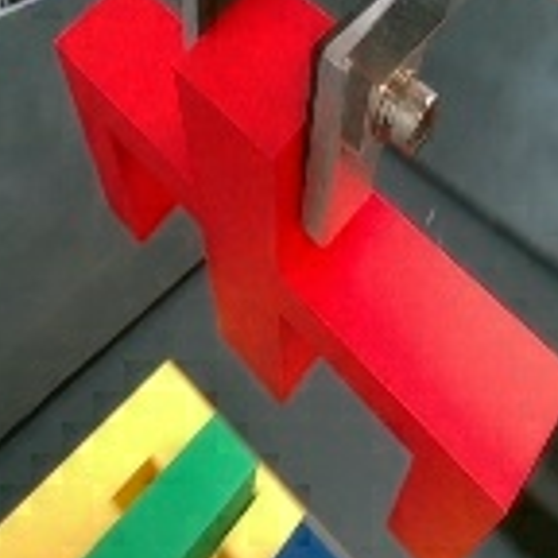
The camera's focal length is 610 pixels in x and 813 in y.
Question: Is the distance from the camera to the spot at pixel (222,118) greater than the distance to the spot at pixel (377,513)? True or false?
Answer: false

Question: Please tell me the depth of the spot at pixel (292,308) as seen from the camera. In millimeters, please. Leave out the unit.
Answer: 151

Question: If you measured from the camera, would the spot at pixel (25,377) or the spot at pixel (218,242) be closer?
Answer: spot at pixel (218,242)

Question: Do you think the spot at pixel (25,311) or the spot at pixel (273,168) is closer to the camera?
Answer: spot at pixel (273,168)

